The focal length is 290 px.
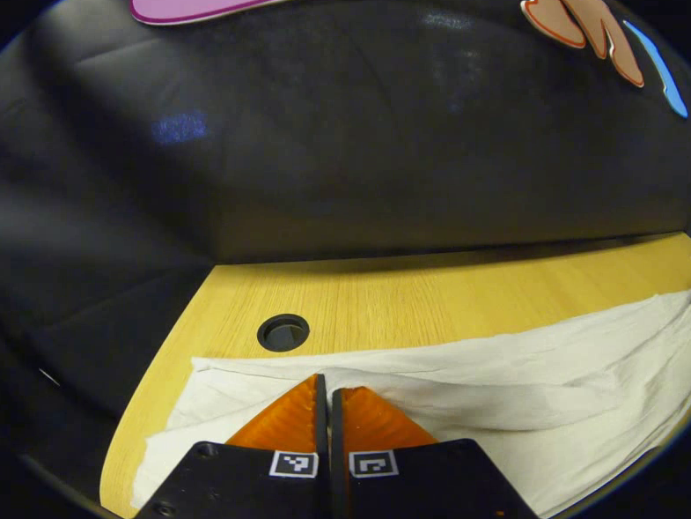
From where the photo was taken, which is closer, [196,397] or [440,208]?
[196,397]

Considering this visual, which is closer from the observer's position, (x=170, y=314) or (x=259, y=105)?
(x=259, y=105)

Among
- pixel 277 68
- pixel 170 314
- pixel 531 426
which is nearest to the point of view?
pixel 531 426

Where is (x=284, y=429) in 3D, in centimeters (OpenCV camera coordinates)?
(-2.4, 8.1, 9.6)

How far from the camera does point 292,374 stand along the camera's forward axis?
211 mm

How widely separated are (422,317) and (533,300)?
14.2 cm

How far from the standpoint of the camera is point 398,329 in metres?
0.273

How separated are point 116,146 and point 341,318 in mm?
339

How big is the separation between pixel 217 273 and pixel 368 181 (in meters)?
0.266

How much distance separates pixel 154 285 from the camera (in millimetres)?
347

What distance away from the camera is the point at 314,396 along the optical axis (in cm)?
12.7

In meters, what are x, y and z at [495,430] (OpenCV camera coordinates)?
(0.104, 0.133, 0.139)

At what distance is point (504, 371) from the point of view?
0.189m

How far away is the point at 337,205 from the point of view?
292 mm

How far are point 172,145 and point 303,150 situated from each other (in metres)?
0.139

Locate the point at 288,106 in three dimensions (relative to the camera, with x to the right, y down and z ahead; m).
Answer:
(-0.048, -0.151, 0.207)

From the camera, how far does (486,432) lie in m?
0.140

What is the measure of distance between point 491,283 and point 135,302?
0.498m

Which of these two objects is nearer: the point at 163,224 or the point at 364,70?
the point at 364,70

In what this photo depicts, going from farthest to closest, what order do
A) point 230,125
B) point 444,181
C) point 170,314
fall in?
point 170,314
point 444,181
point 230,125

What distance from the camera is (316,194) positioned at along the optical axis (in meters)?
0.281

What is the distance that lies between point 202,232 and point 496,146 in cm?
35.2

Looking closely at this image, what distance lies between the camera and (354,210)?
0.973 feet
